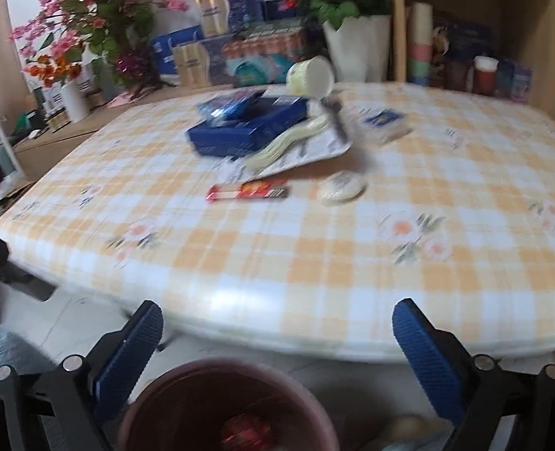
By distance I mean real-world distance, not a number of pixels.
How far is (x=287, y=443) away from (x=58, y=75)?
4.944 ft

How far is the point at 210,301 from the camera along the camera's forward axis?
8.74 inches

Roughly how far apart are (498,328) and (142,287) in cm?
30.4

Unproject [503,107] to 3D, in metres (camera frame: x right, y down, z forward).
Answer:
(0.508, -0.264, 0.457)

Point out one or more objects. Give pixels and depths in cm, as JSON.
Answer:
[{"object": "red wrapper", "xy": [248, 192], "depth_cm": 29.8}, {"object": "small white round packet", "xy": [341, 190], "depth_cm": 27.6}, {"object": "paper cup", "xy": [311, 75], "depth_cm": 47.7}]

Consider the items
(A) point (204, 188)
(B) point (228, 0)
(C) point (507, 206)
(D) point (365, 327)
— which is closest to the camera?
(D) point (365, 327)

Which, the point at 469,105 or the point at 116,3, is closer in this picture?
the point at 469,105

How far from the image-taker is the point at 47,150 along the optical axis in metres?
1.037

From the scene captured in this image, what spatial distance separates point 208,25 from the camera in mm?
750

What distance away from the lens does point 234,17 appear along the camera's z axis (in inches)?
28.29

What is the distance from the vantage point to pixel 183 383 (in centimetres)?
32.4

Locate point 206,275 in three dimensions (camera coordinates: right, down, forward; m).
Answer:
(-0.059, 0.042, 0.234)

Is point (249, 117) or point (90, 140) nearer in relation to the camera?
point (249, 117)

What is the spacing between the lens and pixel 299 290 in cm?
21.3

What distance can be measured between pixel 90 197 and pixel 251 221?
279 mm

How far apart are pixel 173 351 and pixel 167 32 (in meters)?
1.186

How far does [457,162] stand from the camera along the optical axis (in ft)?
1.012

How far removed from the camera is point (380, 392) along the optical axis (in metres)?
0.537
